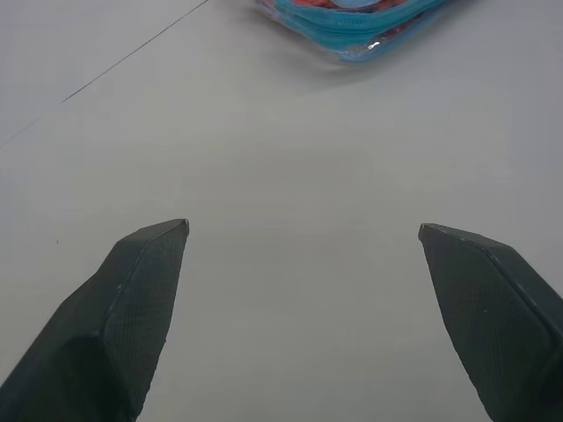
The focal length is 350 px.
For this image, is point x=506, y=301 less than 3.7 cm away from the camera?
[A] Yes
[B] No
B
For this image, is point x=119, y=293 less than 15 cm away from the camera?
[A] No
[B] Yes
B
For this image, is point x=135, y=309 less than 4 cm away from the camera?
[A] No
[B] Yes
A
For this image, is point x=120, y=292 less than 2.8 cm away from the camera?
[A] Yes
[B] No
B
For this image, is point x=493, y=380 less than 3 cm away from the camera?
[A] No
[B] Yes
A
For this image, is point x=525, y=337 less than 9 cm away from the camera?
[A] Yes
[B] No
A
